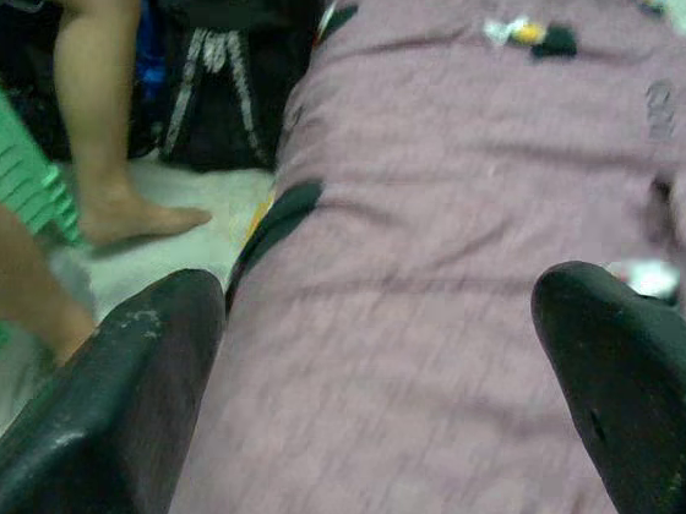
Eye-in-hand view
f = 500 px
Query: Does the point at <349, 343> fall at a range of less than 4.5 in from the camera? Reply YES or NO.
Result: NO.
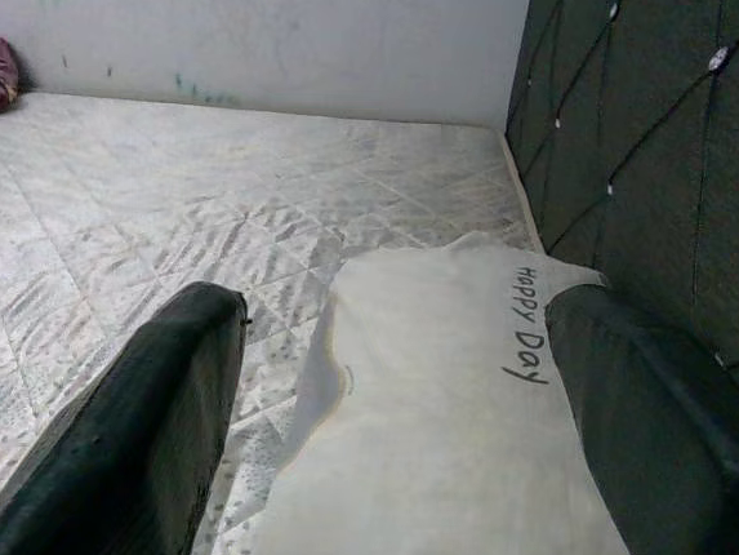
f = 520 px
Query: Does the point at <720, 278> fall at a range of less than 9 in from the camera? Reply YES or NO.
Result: NO.
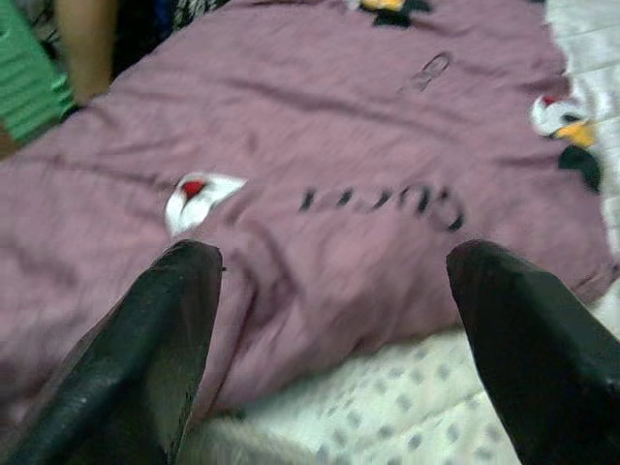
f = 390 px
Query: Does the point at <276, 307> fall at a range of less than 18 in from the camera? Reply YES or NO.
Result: YES.
